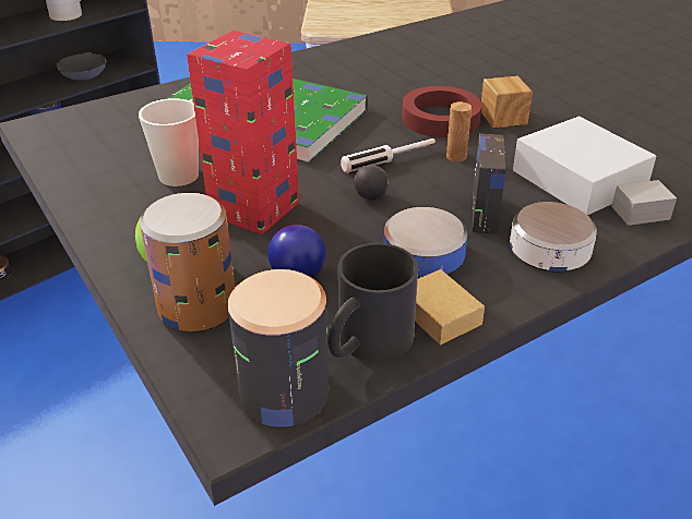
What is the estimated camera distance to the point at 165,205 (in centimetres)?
67.1

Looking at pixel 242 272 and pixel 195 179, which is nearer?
pixel 242 272

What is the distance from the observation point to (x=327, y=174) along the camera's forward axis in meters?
0.92

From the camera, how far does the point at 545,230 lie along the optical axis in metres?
0.77

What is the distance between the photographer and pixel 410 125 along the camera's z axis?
1008mm

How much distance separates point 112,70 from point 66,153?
102.7 cm

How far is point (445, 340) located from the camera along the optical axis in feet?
2.25

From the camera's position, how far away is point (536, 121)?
1028 millimetres

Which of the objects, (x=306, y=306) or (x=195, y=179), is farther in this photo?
(x=195, y=179)

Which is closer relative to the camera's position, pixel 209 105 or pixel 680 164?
pixel 209 105

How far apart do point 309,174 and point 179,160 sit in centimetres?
15.4

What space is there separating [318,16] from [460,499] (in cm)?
142.5

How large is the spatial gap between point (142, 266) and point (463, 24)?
79.4 centimetres

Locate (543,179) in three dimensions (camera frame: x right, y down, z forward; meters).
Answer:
(0.231, -0.094, 0.886)

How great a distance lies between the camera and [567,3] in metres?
1.40

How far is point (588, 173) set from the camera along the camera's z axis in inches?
32.84

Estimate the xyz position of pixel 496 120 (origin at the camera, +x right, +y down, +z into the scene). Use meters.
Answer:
(0.200, -0.185, 1.006)

